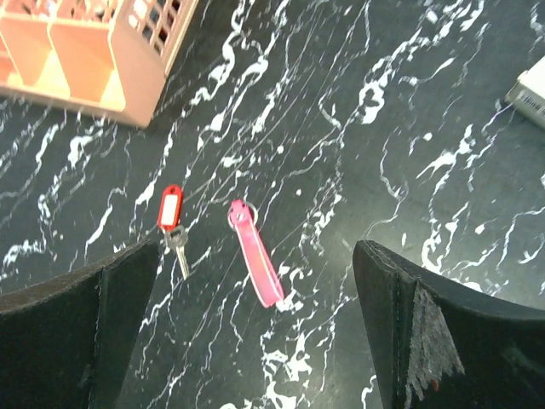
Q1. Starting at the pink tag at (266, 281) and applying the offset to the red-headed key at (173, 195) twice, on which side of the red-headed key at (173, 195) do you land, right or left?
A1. left

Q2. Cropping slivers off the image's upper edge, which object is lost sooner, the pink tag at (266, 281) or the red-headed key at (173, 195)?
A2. the red-headed key

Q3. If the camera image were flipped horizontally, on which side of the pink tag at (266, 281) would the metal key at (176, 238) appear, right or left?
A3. right

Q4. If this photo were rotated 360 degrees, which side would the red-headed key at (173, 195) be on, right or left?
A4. left

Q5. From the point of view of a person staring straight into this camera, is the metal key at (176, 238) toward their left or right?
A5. right

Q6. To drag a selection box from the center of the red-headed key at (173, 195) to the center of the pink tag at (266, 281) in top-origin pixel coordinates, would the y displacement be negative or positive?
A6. positive

